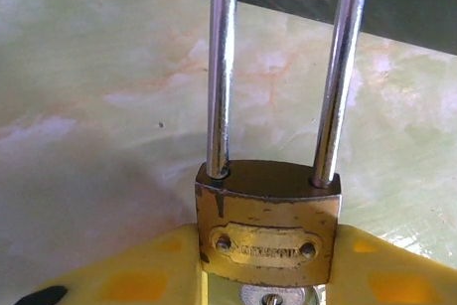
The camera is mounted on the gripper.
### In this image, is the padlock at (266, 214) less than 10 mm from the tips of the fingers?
No

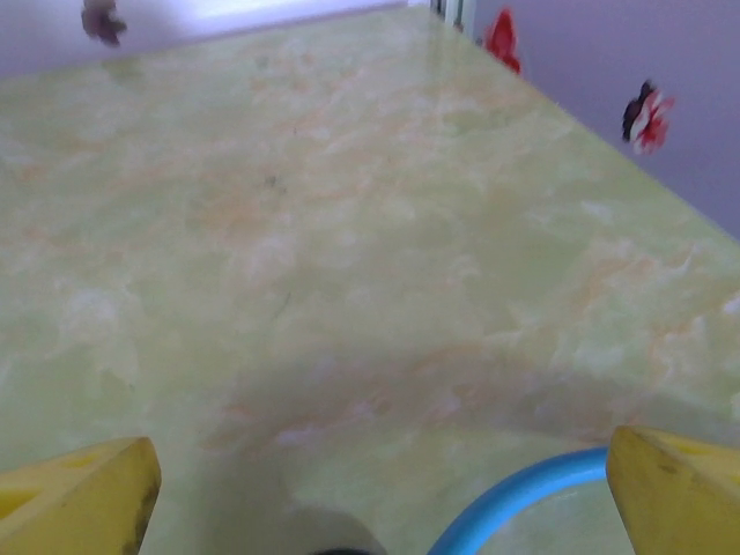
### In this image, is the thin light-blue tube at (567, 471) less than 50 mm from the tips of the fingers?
No

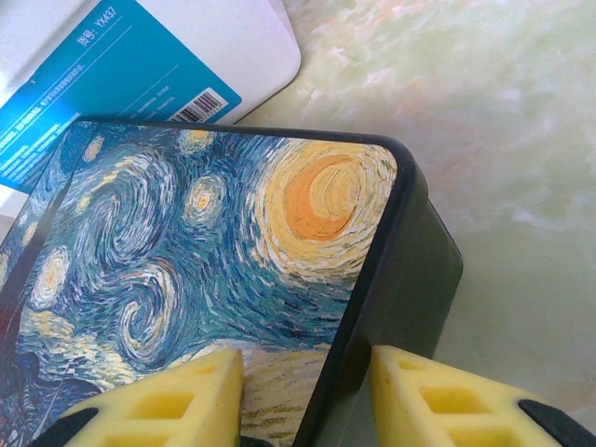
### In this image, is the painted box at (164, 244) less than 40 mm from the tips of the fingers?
No

